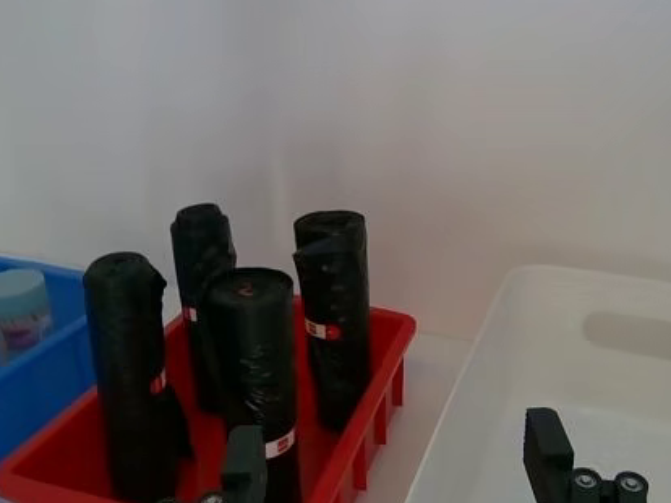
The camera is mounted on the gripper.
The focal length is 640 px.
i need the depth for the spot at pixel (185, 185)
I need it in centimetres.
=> 64.2 cm
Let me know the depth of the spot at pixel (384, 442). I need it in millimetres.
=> 456 mm
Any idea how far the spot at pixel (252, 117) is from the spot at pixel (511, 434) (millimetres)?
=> 349 mm
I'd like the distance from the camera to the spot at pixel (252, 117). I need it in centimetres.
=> 58.4 cm
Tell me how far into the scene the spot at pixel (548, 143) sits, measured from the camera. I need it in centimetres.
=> 49.0 cm
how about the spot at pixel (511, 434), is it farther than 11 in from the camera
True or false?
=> true
